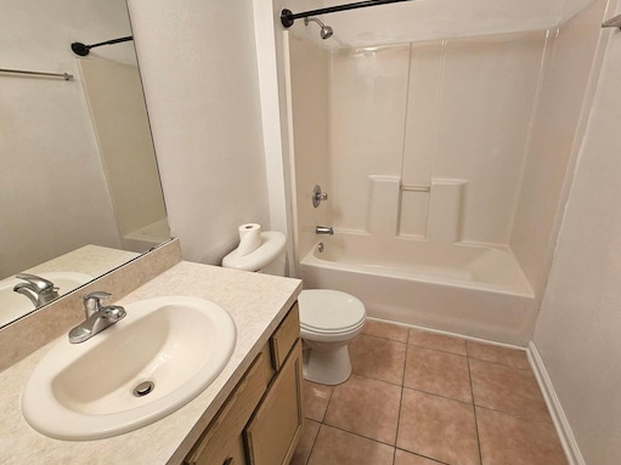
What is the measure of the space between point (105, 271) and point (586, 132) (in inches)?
77.3

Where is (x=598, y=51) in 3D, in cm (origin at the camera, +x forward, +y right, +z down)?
(123, 121, -76)

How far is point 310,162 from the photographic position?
205 centimetres

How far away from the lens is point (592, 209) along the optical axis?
4.07ft

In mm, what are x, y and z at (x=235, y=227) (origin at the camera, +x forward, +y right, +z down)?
(1532, -383, -31)

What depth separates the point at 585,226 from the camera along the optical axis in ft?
4.24

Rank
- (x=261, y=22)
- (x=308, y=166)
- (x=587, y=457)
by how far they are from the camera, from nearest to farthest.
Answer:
(x=587, y=457) → (x=261, y=22) → (x=308, y=166)

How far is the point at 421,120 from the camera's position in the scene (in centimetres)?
219

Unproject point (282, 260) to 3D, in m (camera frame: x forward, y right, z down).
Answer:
(1.80, -0.17, 0.16)

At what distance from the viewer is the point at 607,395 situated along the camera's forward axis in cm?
104

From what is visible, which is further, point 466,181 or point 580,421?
point 466,181

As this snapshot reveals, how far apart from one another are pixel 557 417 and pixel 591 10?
6.07 ft

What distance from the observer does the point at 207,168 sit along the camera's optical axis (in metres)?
1.29

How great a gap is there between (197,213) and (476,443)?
155cm

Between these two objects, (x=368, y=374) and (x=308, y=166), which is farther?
(x=308, y=166)

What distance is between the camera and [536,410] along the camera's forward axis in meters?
1.49

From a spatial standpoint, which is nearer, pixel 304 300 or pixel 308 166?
pixel 304 300

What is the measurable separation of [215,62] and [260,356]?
117 cm

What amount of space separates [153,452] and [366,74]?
236 centimetres

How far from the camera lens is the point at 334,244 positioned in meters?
2.56

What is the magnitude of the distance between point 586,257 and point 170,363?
1598 mm

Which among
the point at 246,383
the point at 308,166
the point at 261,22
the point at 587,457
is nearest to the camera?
the point at 246,383

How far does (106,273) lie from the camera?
0.91m
